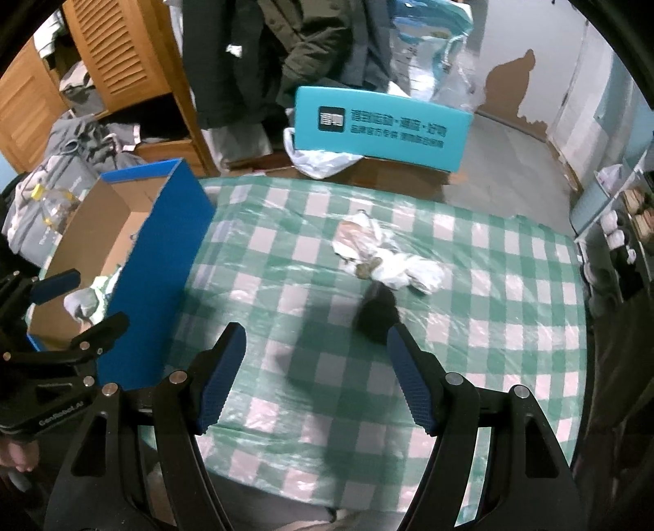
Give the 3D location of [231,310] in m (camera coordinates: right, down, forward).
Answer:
(-0.102, 0.055, 0.285)

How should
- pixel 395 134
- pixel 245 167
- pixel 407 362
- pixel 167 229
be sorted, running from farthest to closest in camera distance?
pixel 245 167
pixel 395 134
pixel 167 229
pixel 407 362

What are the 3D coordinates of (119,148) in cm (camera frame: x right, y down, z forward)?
(-84.7, -49.8, 75.0)

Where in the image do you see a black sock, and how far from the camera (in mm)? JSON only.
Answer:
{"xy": [373, 318], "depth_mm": 253}

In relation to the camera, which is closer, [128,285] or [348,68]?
[128,285]

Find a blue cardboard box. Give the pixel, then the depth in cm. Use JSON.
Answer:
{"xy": [163, 265], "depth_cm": 25.6}

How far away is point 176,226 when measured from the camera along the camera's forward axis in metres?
0.274

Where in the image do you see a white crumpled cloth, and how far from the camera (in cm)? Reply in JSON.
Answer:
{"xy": [388, 253], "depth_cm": 27.6}

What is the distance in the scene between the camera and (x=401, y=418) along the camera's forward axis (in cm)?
22.6

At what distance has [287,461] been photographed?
0.201 metres

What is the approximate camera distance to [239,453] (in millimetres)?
203

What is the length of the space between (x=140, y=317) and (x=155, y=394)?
21.2 centimetres

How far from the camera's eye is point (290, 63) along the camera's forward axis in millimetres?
359

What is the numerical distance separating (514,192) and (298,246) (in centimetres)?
106.4

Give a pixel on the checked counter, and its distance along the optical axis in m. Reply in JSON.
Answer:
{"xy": [511, 327], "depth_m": 0.256}

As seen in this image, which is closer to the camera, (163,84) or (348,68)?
(348,68)

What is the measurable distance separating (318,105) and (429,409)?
491mm

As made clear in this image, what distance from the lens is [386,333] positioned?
0.813ft

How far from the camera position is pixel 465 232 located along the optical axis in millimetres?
310

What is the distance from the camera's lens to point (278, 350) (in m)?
0.271

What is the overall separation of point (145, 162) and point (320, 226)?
95.3cm
